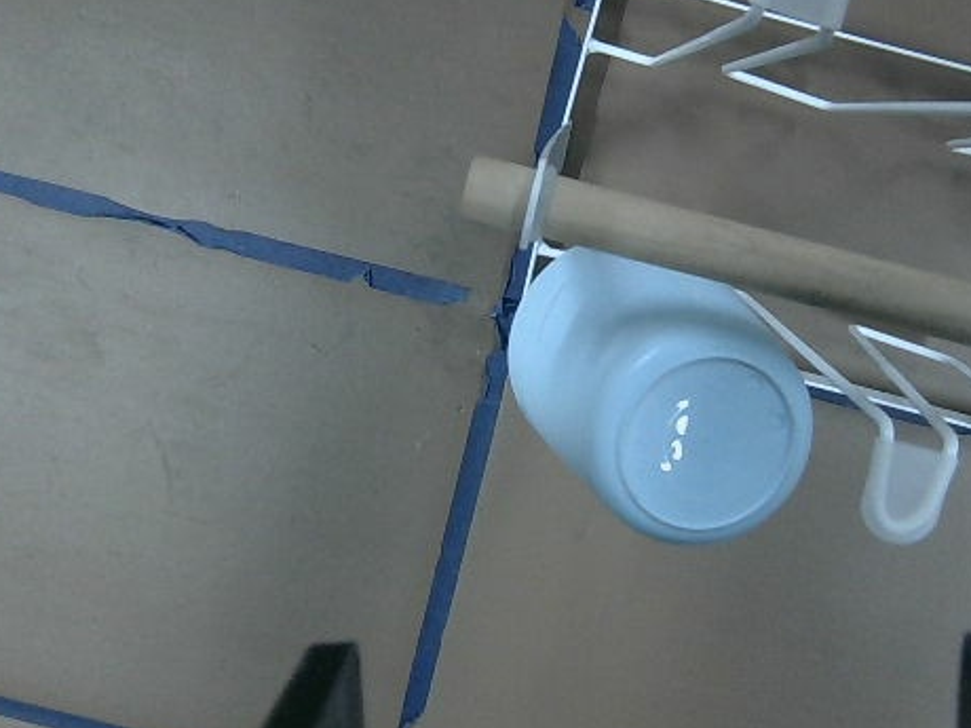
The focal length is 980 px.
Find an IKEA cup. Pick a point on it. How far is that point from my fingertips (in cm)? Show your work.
Where the fingertips would meet: pixel (656, 669), depth ≈ 16.0 cm
IKEA cup: pixel (651, 376), depth ≈ 22.9 cm
Ahead = object depth − fingertip depth = 22.9 − 16.0 = 6.9 cm
Right of the fingertips ≈ 0.3 cm
Down from the fingertips ≈ -4.3 cm
Straight-line distance = √(ahead² + right² + down²) = √(6.9² + 0.3² + (-4.3)²) = 8.1 cm
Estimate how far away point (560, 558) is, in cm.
41.4
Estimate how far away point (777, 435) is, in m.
0.235
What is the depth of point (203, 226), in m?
0.388
